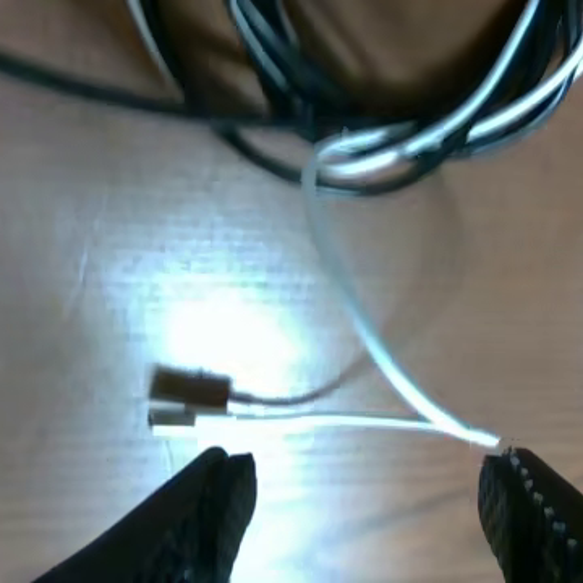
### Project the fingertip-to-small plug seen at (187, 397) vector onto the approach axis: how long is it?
~7.0 centimetres.

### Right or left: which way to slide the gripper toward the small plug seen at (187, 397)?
Left.

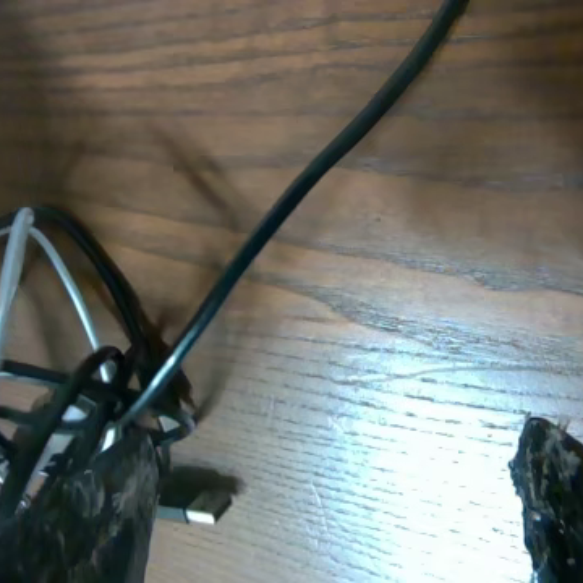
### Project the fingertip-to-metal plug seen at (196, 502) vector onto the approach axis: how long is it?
~7.0 centimetres.

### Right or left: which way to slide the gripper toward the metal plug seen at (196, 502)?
Left.

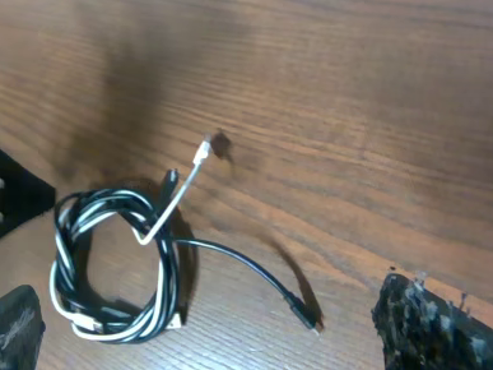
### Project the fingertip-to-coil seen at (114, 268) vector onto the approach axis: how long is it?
~20.3 centimetres.

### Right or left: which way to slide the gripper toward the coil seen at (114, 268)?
Left.

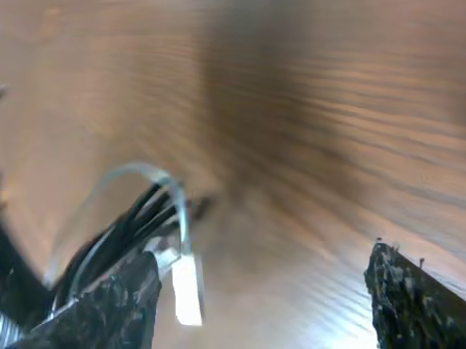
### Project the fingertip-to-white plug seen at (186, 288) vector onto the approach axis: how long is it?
~13.8 centimetres.

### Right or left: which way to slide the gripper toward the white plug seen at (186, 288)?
Left.

